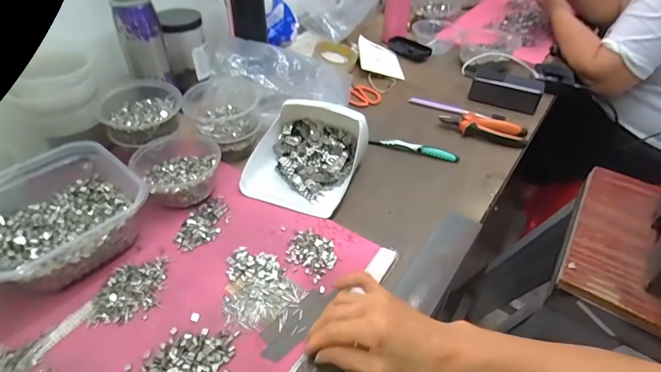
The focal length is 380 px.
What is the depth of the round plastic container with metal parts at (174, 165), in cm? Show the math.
Opposite edges: (128, 163), (220, 162)
Physical size across the line of sight ≈ 13.0 cm
Apparent size = sqrt((220 - 128)^2 + (163 - 162)^2) = 92 px
Distance = focal length * physical size / apparent size = 380 * 13.0 / 92 = 53.7 cm
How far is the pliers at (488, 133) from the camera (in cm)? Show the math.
Opposite edges: (438, 117), (526, 138)
Physical size across the line of sight ≈ 16.4 cm
Apparent size = sqrt((526 - 438)^2 + (138 - 117)^2) = 90 px
Distance = focal length * physical size / apparent size = 380 * 16.4 / 90 = 69.2 cm
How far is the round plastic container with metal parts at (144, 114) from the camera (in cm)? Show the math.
Opposite edges: (96, 108), (181, 107)
Physical size across the line of sight ≈ 12.9 cm
Apparent size = sqrt((181 - 96)^2 + (108 - 107)^2) = 85 px
Distance = focal length * physical size / apparent size = 380 * 12.9 / 85 = 57.7 cm
